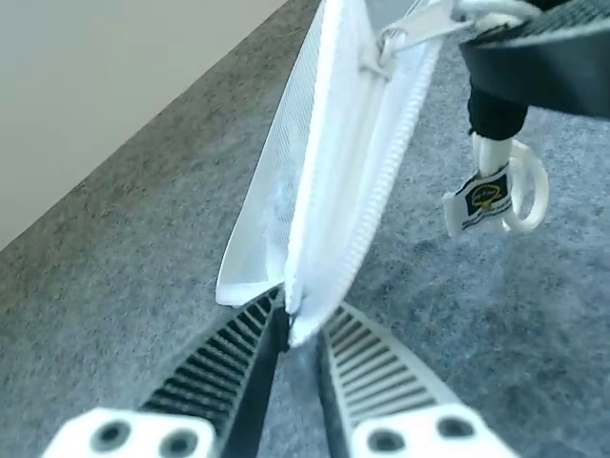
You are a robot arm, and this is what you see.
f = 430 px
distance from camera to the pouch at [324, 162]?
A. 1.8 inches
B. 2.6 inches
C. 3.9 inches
C. 3.9 inches
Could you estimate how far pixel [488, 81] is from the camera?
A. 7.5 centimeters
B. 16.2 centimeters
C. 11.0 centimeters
C. 11.0 centimeters
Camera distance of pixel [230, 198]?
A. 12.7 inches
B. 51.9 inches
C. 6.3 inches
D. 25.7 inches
A. 12.7 inches
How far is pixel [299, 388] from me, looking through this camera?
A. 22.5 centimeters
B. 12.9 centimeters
A. 22.5 centimeters
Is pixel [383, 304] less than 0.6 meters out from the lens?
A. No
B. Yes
B. Yes
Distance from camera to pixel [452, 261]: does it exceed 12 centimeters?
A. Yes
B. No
A. Yes
